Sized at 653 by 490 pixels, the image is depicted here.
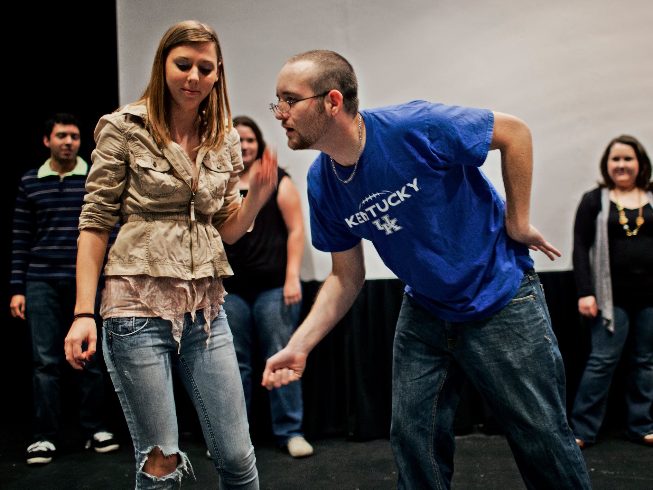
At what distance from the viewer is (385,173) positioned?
4.74 feet

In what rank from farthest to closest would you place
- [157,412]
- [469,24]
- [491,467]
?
1. [469,24]
2. [491,467]
3. [157,412]

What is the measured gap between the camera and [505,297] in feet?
4.88

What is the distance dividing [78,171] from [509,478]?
108 inches

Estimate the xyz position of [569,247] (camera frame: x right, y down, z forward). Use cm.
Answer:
(142, 1, 339)

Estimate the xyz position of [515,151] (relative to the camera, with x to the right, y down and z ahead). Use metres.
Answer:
(0.49, -0.24, 1.50)

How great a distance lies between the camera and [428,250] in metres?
1.48

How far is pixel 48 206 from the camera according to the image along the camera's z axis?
3.19 m

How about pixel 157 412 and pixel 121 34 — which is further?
pixel 121 34

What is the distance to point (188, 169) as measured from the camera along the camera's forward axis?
5.00 ft

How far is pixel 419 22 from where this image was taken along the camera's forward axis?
339cm

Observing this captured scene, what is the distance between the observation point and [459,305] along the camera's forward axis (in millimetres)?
1480

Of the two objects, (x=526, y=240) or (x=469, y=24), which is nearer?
(x=526, y=240)

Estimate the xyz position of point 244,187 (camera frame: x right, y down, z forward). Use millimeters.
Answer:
(-440, -309, 3125)

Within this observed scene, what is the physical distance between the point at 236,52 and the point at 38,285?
5.64 feet

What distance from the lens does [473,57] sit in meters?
3.38

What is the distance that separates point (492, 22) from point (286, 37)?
120 cm

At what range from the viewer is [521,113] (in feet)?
11.1

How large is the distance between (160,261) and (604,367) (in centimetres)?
253

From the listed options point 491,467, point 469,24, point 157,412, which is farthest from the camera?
point 469,24

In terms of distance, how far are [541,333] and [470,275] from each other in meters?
0.23

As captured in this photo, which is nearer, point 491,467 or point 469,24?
point 491,467

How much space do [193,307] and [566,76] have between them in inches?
111
